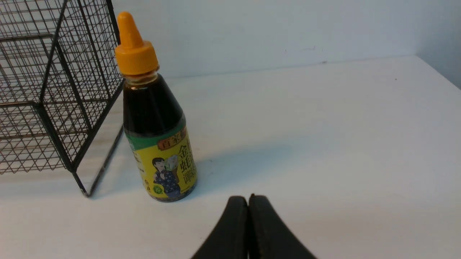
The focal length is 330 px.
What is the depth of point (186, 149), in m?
0.31
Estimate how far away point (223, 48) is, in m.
0.57
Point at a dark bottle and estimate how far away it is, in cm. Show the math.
Position in the image: (156, 122)
Endpoints: (123, 115), (175, 97)
Span in pixels = sqrt((175 - 123)^2 + (115 - 97)^2) = 55 px
Physical span: about 4.7 cm
Depth = focal length * physical span / span in pixels = 330 * 4.7 / 55 = 28.2 cm
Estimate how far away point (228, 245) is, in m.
0.08
